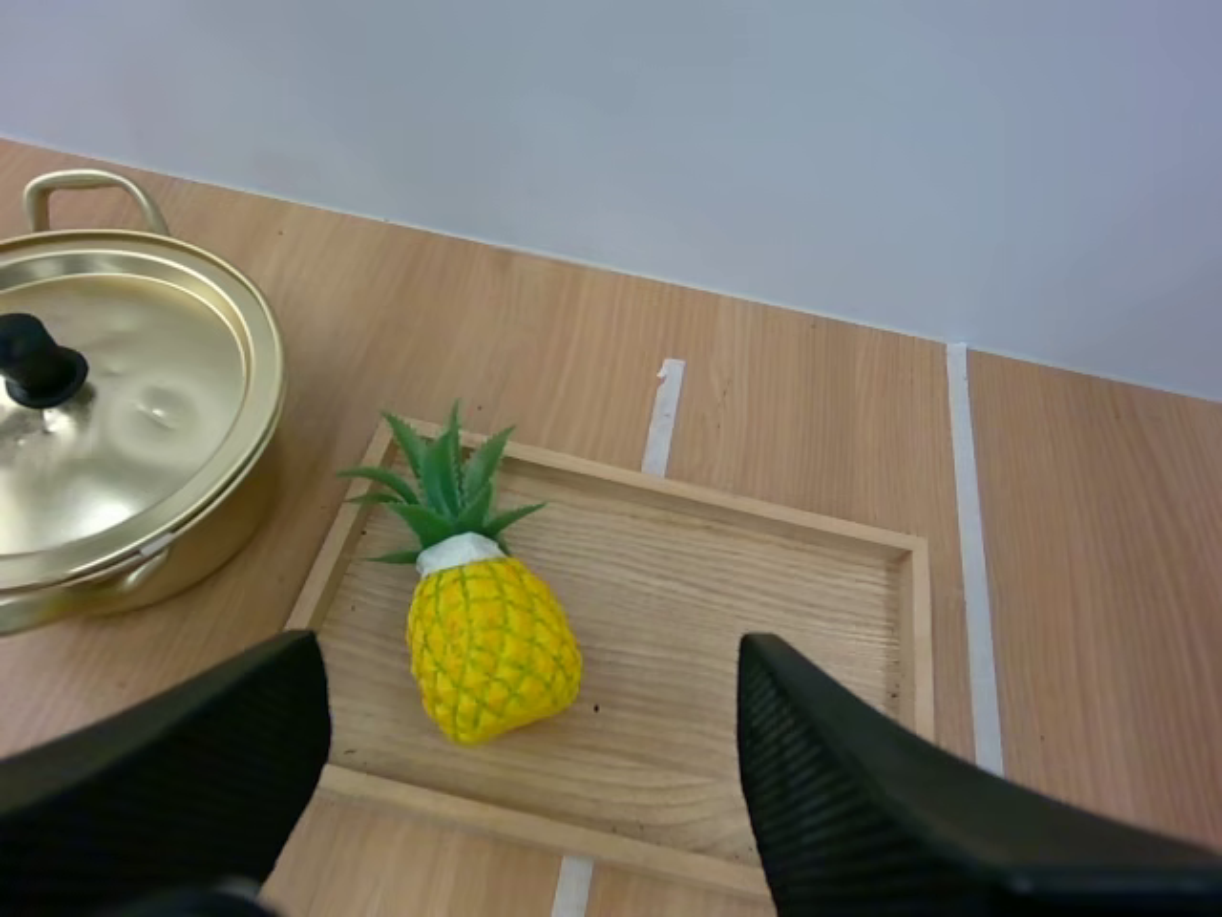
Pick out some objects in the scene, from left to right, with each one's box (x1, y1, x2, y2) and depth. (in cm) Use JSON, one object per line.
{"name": "gold metal pot", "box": [0, 170, 284, 634], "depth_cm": 28.5}
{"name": "wooden tray", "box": [288, 445, 934, 894], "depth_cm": 33.4}
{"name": "yellow toy pineapple", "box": [342, 405, 582, 745], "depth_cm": 25.3}

